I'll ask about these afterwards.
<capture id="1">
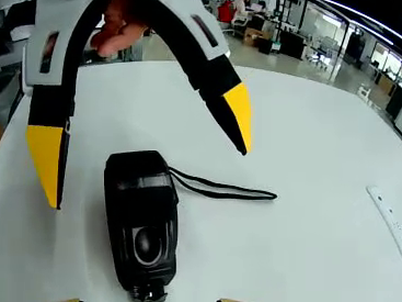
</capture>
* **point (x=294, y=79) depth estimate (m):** 0.664
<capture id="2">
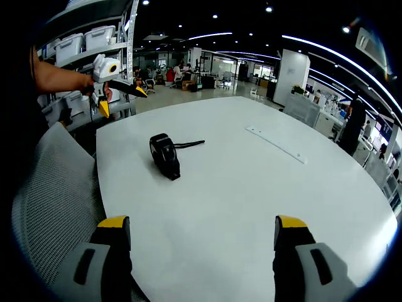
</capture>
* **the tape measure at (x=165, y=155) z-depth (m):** 0.283
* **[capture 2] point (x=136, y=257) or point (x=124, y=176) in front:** point (x=136, y=257)
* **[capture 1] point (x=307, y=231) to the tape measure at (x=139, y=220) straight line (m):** 0.199
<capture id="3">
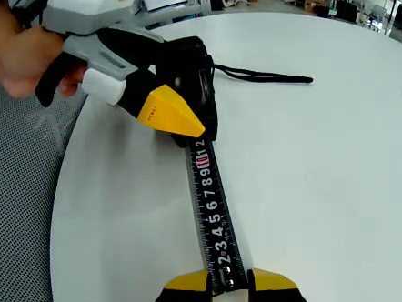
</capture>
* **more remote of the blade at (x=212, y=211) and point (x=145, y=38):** point (x=145, y=38)
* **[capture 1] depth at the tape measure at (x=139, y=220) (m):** 0.125
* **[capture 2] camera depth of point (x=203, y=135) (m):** 0.479
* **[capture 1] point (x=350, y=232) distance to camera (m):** 0.248
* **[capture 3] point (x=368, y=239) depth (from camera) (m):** 0.098
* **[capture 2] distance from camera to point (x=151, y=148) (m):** 0.313
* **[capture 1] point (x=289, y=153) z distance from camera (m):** 0.340
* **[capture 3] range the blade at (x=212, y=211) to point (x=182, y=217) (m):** 0.030
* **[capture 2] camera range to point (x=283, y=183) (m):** 0.315
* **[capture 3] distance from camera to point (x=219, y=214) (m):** 0.125
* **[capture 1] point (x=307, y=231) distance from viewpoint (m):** 0.235
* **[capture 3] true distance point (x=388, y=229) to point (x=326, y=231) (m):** 0.068
